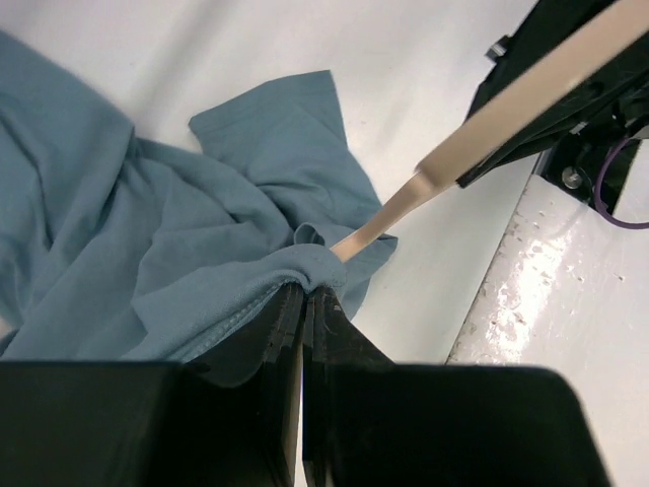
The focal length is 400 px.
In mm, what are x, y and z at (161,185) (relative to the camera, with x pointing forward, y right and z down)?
(417, -168, -68)

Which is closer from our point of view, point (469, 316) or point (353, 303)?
point (353, 303)

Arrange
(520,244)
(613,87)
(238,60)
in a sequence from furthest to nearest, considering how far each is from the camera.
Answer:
(520,244) → (238,60) → (613,87)

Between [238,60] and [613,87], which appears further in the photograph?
[238,60]

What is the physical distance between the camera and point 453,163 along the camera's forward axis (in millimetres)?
117

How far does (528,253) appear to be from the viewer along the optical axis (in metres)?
0.50

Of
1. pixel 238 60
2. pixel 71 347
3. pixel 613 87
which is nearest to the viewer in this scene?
pixel 613 87

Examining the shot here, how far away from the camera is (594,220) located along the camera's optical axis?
517 mm

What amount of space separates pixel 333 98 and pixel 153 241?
25.9 centimetres

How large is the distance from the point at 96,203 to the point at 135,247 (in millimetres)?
57

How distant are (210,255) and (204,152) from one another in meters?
0.12

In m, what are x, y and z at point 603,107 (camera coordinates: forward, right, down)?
(0.230, 0.167, -0.084)

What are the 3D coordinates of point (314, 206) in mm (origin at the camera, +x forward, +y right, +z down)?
(445, -6, -48)

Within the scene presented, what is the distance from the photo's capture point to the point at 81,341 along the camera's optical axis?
39.1 centimetres

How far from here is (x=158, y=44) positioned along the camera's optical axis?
0.45 m

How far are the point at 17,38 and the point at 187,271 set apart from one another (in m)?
0.32

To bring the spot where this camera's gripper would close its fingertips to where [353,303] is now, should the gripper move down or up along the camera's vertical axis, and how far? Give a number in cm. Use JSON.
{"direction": "down", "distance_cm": 4.4}

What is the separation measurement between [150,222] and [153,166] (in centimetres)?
6.0

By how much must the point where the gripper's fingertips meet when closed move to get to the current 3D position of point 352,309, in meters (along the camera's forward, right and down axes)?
(0.301, 0.042, 0.051)

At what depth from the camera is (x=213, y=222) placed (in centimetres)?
41.6

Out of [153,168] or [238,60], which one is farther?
[238,60]

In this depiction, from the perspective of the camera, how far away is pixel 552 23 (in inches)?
7.98

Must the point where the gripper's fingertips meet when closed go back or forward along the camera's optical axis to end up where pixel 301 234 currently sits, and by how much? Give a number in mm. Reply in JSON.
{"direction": "forward", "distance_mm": 280}

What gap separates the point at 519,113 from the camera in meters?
0.12

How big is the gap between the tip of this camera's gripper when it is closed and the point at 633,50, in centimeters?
19.4

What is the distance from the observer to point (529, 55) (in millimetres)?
213

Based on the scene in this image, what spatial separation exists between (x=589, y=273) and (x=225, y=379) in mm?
575
